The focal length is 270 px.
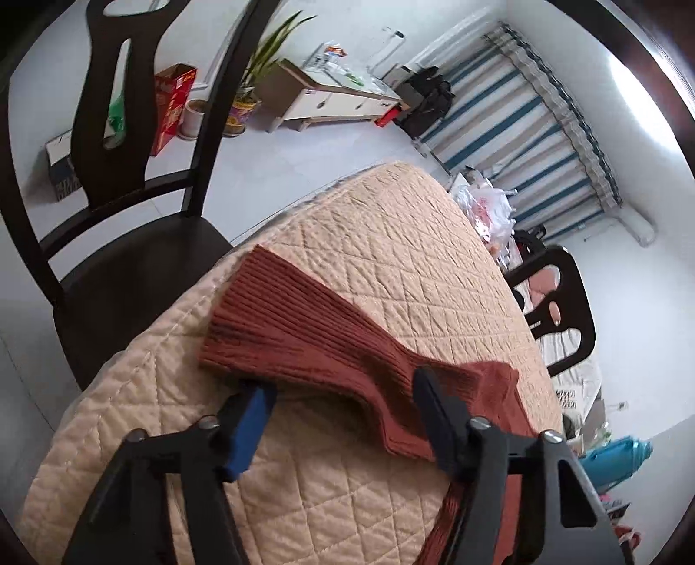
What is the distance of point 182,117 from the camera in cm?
81.5

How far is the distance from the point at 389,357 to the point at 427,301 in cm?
9.8

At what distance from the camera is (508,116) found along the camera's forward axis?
2456 millimetres

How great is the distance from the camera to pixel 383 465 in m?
0.128

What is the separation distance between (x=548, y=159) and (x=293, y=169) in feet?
11.729

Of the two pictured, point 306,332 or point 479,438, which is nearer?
point 479,438

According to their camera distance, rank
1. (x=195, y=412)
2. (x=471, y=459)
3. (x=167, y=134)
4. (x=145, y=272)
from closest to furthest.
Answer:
(x=471, y=459)
(x=195, y=412)
(x=145, y=272)
(x=167, y=134)

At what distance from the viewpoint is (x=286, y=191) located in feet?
3.977

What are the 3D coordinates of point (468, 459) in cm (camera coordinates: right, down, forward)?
(3.6, 4.6, 6.0)

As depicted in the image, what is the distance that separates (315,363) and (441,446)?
0.188ft

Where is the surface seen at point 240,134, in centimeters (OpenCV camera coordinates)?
(-54.7, -87.9, 115.0)

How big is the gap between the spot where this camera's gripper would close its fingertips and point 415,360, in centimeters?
5.2

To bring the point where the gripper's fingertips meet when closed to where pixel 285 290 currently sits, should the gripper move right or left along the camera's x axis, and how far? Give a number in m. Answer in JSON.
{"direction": "left", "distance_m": 0.026}

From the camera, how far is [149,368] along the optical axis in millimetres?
77

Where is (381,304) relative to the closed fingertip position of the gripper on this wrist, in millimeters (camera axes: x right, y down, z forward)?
(26, -31, 46)

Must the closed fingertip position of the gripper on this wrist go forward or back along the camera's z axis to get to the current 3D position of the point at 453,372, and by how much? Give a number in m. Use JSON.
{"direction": "forward", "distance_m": 0.030}

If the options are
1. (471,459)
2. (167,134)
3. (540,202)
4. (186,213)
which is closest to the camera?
(471,459)

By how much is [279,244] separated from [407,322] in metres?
0.105

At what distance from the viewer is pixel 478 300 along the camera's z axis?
0.302 metres

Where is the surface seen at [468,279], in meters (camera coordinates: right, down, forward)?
(0.155, -0.024, 0.305)

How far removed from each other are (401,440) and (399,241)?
0.526ft

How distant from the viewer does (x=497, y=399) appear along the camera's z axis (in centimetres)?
21.9

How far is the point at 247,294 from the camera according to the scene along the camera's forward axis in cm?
10.8

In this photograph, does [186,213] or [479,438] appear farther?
[186,213]

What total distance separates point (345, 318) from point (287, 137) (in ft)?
5.366

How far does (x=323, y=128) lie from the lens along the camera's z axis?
66.68 inches

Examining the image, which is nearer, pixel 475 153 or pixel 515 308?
pixel 515 308
